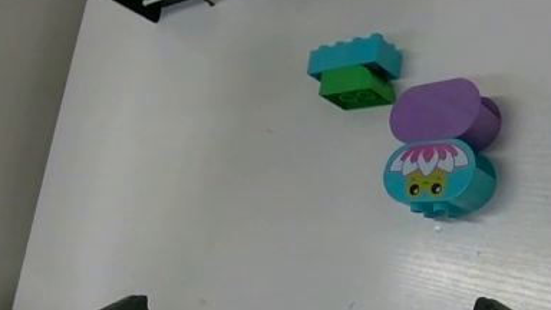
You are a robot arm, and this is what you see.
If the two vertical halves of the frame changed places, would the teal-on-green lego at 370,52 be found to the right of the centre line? no
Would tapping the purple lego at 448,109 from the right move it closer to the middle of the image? yes
